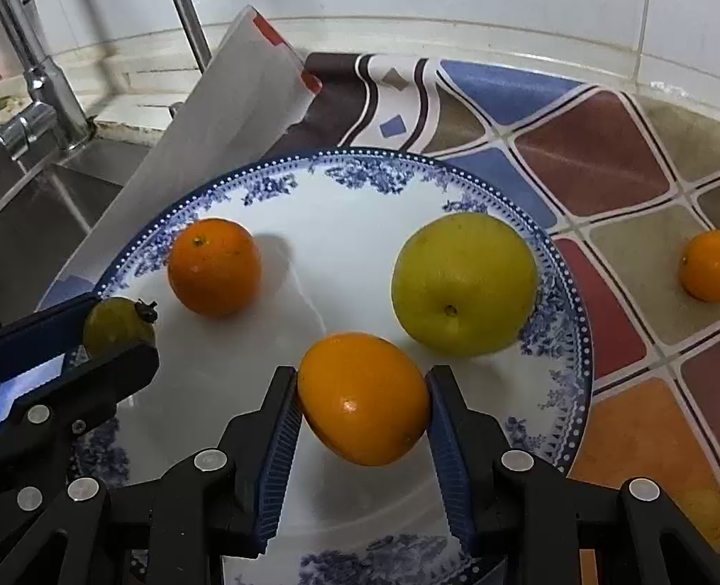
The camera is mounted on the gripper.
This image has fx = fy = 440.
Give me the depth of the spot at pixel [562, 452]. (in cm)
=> 11.9 centimetres.
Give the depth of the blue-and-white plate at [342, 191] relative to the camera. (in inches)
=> 8.4 inches.
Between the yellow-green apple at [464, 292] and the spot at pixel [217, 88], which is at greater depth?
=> The spot at pixel [217, 88].
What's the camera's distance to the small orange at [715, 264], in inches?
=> 5.3 inches.
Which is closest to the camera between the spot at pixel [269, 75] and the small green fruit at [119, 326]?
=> The small green fruit at [119, 326].
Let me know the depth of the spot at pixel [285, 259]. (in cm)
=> 19.9 centimetres.
